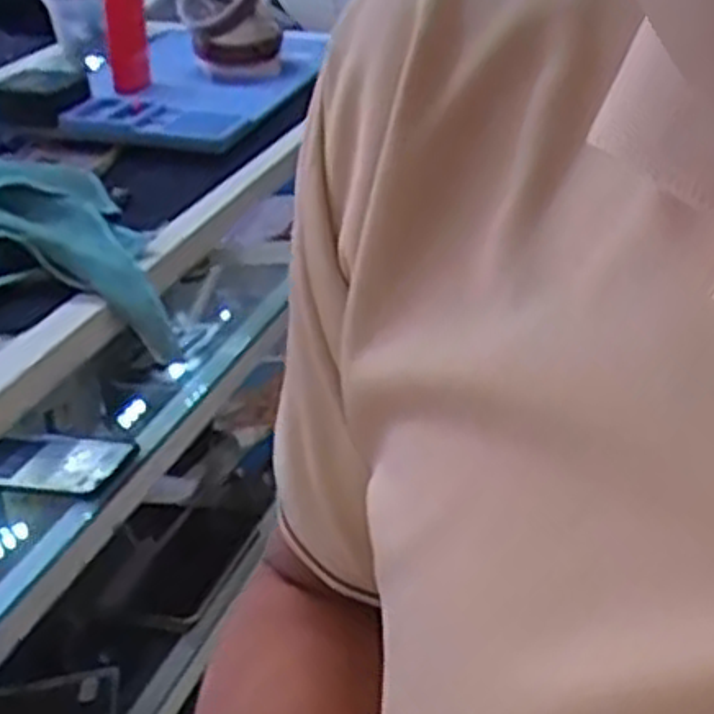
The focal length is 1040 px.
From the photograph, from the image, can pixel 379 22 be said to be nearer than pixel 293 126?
Yes

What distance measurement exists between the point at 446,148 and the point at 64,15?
1.00m

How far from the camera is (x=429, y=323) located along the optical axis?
24.7 cm

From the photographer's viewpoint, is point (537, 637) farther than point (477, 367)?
No

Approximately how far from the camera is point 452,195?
24.7 centimetres

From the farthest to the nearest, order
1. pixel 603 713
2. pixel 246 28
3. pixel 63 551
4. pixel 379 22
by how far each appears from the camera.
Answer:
pixel 246 28 > pixel 63 551 > pixel 379 22 > pixel 603 713

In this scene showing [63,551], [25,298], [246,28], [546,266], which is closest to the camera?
[546,266]

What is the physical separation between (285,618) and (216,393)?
1.862ft

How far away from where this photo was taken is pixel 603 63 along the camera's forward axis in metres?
0.23

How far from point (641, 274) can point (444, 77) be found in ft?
0.25

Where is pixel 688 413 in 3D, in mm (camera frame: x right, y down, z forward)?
(60, 10, 191)

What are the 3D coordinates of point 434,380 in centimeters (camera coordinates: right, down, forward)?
(1.8, 0.6, 24.7)

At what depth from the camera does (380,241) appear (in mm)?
257

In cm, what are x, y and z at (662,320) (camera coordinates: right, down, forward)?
(5.8, -0.7, 19.8)

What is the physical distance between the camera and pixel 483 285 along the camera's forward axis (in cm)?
23.7

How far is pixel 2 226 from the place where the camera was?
666 mm

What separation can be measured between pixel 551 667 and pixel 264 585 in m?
0.23

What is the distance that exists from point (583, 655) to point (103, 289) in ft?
1.69

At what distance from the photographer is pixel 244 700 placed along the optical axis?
36.0 centimetres

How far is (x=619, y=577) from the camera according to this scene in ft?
0.66

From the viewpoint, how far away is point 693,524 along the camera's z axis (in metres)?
0.19

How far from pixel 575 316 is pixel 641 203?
0.03m

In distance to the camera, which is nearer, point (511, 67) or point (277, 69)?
point (511, 67)
